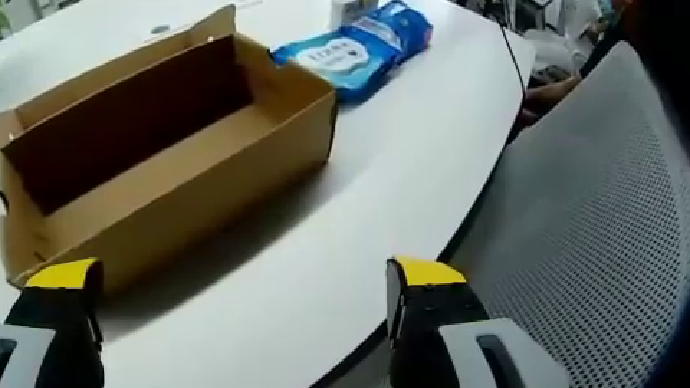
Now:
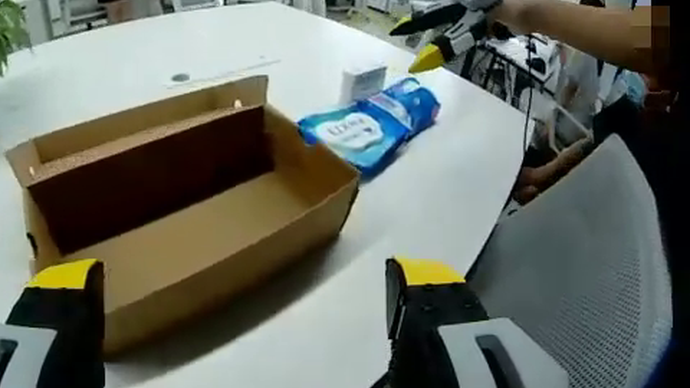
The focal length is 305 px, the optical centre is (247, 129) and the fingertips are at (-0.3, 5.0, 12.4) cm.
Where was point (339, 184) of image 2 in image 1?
[313, 99]
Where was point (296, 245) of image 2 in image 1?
[279, 170]
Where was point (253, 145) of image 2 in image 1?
[229, 80]
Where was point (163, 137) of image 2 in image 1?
[131, 77]
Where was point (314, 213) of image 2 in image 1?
[288, 131]
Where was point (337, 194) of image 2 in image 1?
[310, 109]
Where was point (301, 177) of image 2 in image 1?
[277, 102]
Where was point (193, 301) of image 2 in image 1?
[174, 235]
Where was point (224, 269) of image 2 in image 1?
[200, 195]
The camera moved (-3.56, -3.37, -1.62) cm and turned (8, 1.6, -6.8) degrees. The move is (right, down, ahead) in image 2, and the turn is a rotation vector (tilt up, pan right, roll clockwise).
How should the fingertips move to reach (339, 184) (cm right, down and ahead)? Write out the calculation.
Match in image 1: (313, 99)
Lens distortion: too large to triangulate
Depth by eye ≈ 29.2 cm
Right of the camera ≈ 9.3 cm
Down from the camera ≈ 5.5 cm
From the fingertips = (right, down, depth) - fingertips = (9.3, 5.5, 29.2) - (-0.3, 5.0, 12.4) = (9.6, 0.5, 16.8) cm
Between the fingers? no
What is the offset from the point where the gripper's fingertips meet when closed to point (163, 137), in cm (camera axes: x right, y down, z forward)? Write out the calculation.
Match in image 1: (131, 77)
Lens distortion: too large to triangulate
Depth by eye ≈ 30.3 cm
Right of the camera ≈ -8.6 cm
Down from the camera ≈ 0.8 cm
From the fingertips = (right, down, depth) - fingertips = (-8.6, 0.8, 30.3) - (-0.3, 5.0, 12.4) = (-8.3, -4.2, 17.9) cm
Between the fingers? no
